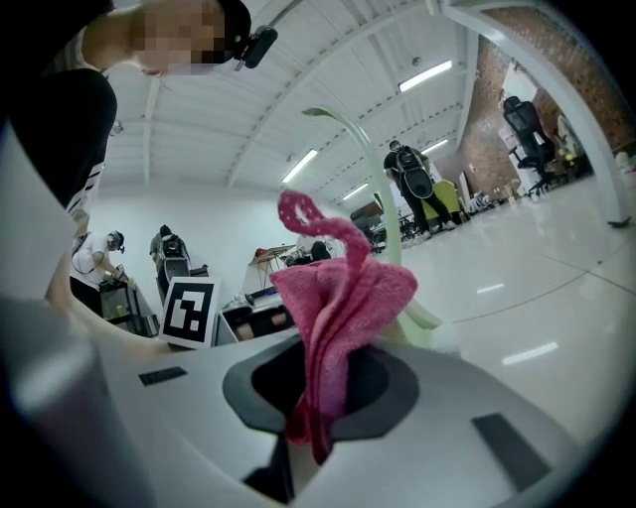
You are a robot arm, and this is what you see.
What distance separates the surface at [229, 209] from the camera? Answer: about 306.6 centimeters
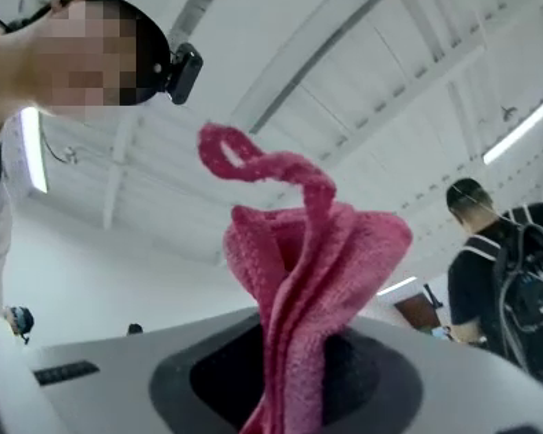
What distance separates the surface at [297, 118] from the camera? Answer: about 175.4 centimeters
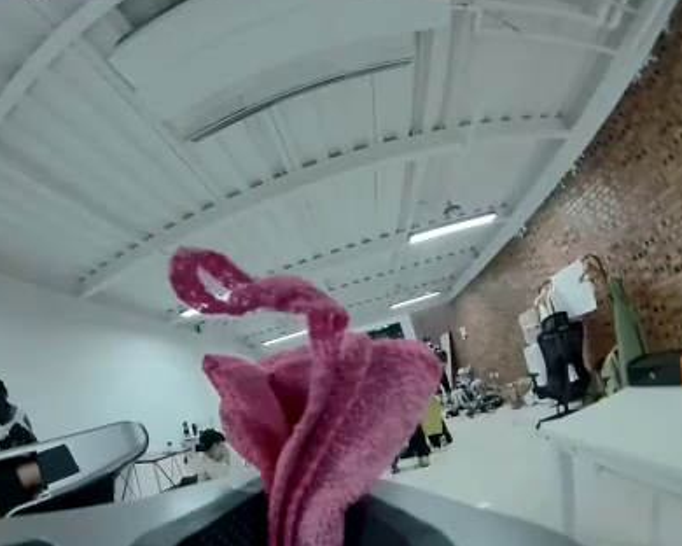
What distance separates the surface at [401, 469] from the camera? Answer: about 230.3 centimeters
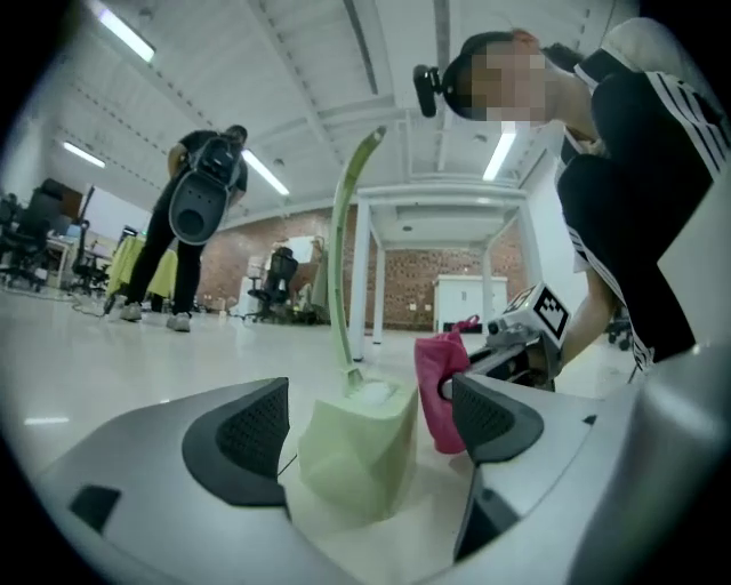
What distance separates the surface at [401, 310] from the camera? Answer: about 281.8 centimeters
